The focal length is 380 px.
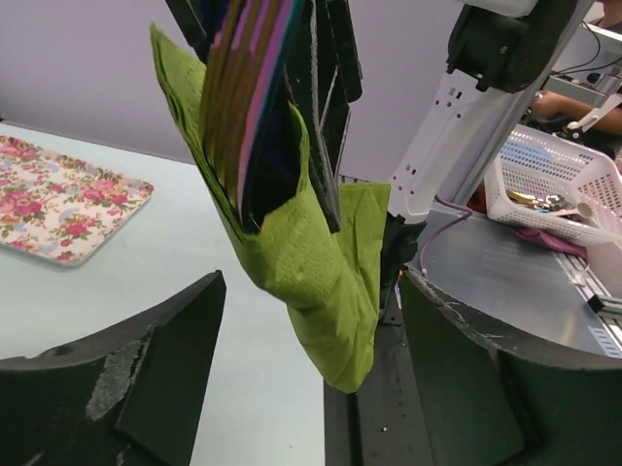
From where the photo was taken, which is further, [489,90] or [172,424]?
[489,90]

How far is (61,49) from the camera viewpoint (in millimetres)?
694

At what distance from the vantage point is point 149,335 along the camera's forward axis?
8.6 centimetres

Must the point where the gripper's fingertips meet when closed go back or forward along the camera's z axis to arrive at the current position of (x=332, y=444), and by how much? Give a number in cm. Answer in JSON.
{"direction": "forward", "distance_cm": 27.2}

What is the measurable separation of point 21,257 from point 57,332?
137mm

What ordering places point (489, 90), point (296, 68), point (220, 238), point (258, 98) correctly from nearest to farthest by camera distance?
1. point (258, 98)
2. point (296, 68)
3. point (489, 90)
4. point (220, 238)

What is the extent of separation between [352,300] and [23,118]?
900 mm

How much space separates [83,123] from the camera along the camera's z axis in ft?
2.572

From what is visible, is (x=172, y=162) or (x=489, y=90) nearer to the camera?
(x=489, y=90)

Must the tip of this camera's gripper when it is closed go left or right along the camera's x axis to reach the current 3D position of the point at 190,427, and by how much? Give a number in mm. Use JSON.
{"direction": "left", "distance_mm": 35}

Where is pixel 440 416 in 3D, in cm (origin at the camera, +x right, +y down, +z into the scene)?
(3.5, 5.0, 10.3)

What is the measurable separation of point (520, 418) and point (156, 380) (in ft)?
0.248

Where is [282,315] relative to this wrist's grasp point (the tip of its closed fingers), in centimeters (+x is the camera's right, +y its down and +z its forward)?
(-4.4, 9.5, 39.0)

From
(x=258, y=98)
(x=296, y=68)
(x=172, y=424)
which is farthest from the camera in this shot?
(x=296, y=68)

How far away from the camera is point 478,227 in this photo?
0.865 m

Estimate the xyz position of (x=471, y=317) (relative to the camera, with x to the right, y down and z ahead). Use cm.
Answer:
(4.0, 2.1, 9.7)

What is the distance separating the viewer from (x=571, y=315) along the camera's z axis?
70.8cm

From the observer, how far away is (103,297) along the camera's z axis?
1.590ft

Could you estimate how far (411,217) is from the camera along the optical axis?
52.0 centimetres

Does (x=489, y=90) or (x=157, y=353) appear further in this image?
(x=489, y=90)

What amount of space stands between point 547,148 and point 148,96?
38.82 inches

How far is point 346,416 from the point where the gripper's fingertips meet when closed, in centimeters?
36.2

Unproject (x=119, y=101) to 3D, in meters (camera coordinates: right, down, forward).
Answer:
(-0.393, -0.271, 0.757)

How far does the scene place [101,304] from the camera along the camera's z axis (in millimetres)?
477

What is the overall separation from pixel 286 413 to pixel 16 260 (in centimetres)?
40.0

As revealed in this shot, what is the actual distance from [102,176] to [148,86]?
0.210 m

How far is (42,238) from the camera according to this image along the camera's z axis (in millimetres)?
526
